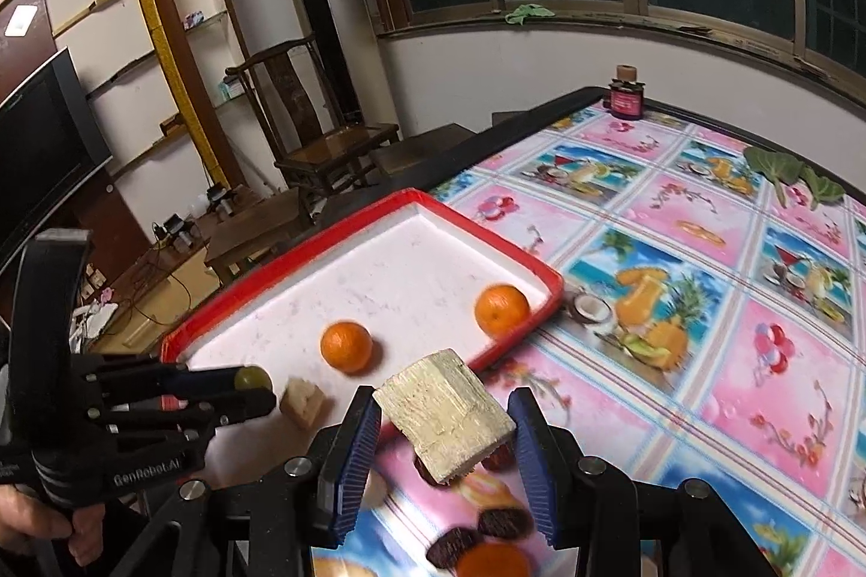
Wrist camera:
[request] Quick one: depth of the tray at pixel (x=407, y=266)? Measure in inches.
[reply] Looks like 12.7 in.
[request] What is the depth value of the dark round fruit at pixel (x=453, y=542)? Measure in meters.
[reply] 0.154 m from the camera.
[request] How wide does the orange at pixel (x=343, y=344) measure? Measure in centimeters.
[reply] About 3.7 cm, judging by the image.
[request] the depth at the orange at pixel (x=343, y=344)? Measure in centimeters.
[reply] About 23.3 cm.
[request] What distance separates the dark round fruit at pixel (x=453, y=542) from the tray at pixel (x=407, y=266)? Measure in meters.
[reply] Just about 0.228 m.
